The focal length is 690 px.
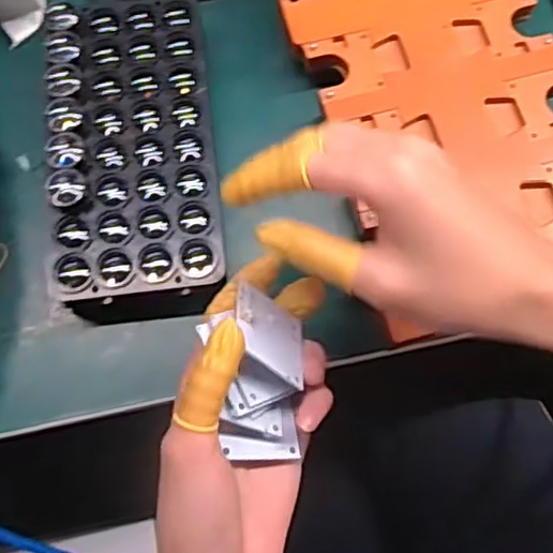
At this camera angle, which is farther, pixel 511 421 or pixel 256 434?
pixel 511 421

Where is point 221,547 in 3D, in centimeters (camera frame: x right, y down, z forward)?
(-2.3, 11.3, 30.4)

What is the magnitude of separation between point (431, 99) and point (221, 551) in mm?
286

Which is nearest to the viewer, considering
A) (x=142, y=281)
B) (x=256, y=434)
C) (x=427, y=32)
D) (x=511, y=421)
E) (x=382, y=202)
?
(x=382, y=202)

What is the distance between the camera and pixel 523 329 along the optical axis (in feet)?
0.949

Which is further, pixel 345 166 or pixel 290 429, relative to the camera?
pixel 290 429

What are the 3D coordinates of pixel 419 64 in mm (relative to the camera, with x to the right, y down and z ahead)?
(92, -137, 435)

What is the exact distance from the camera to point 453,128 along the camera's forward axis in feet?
1.385

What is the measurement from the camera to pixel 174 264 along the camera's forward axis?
1.312 feet

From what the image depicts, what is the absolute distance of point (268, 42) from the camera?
467 mm

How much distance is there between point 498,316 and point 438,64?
0.211 m

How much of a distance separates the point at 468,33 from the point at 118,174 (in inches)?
9.48

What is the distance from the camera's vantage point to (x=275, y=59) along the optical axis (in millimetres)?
469

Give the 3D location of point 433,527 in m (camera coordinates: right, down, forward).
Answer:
(0.119, 0.188, 0.539)

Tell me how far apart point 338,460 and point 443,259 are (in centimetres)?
31.2

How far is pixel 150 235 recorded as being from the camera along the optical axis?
405mm

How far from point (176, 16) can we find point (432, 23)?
0.167m

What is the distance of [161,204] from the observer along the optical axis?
40.9 centimetres

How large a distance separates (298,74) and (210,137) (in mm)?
90

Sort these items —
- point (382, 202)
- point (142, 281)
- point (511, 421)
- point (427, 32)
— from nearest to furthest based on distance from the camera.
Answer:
point (382, 202), point (142, 281), point (427, 32), point (511, 421)

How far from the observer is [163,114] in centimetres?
42.5

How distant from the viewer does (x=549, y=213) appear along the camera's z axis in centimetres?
41.0
